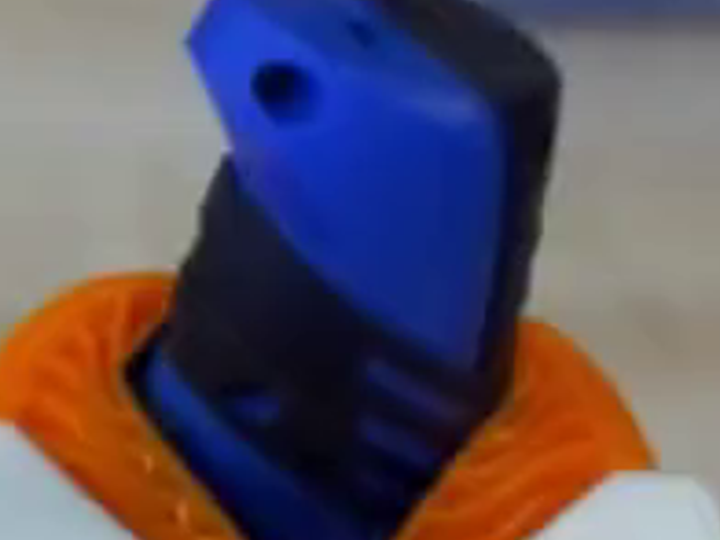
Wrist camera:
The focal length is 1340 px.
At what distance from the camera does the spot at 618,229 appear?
Approximately 48 centimeters
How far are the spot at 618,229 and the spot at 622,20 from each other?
Approximately 9 centimeters
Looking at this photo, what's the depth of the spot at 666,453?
Approximately 45 centimeters
